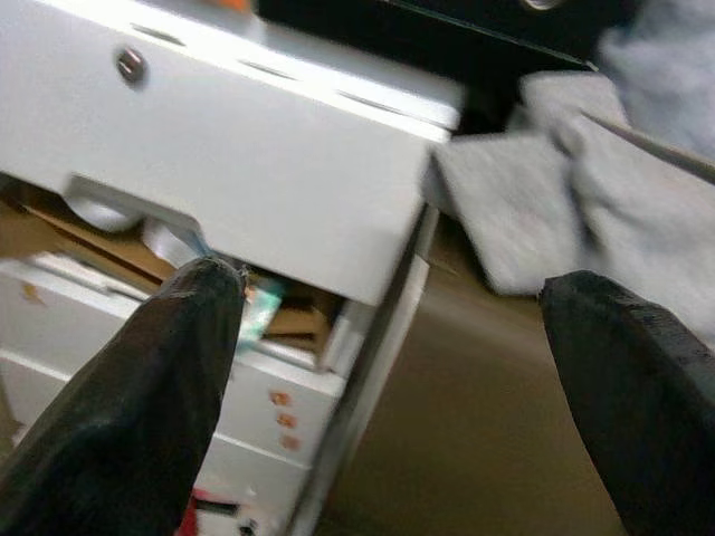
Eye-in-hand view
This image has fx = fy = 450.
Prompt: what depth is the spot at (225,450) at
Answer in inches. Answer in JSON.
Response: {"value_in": 22.4}

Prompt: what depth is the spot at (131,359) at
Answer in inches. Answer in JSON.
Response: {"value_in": 2.4}

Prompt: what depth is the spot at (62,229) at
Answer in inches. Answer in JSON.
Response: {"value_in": 17.7}

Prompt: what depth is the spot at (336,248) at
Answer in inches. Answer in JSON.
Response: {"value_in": 13.4}

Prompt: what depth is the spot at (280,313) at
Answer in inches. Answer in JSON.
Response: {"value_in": 16.7}

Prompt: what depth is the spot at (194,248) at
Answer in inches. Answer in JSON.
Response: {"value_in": 15.4}

